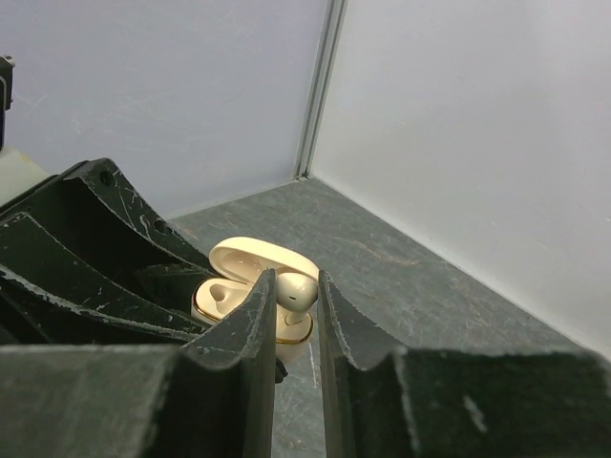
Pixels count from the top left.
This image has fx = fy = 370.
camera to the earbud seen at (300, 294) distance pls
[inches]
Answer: 5.7 in.
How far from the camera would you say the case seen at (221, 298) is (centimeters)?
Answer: 16.7 cm.
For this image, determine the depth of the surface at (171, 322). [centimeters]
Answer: 15.2 cm.
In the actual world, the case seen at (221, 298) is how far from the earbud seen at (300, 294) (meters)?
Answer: 0.042 m.
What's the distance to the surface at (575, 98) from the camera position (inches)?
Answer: 21.7 in.
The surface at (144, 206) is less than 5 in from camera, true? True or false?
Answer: False.
